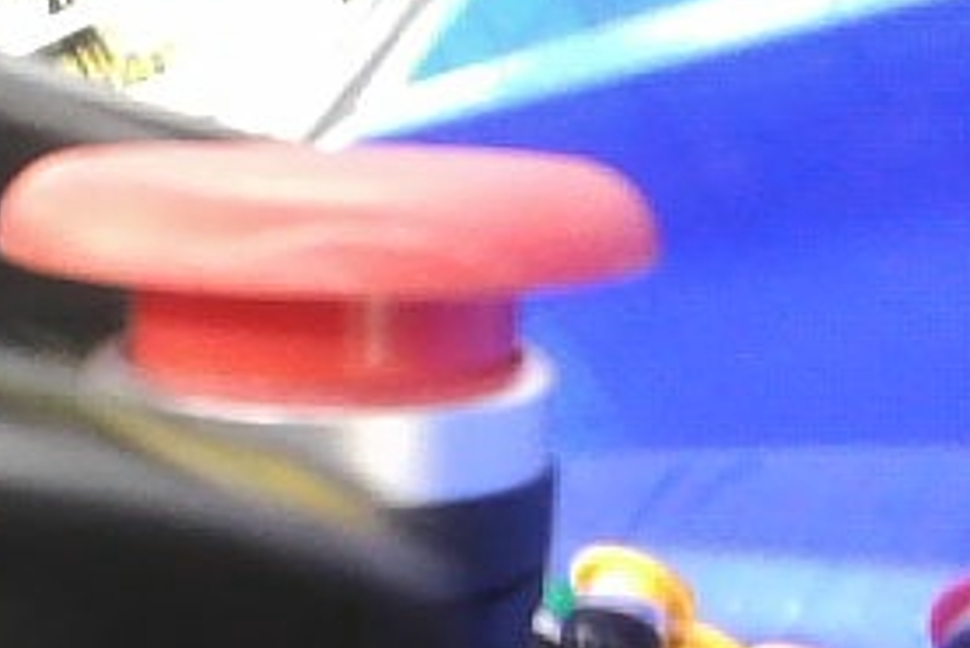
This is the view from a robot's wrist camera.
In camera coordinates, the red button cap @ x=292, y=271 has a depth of 8.8 cm.
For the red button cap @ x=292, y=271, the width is 1.3 cm.
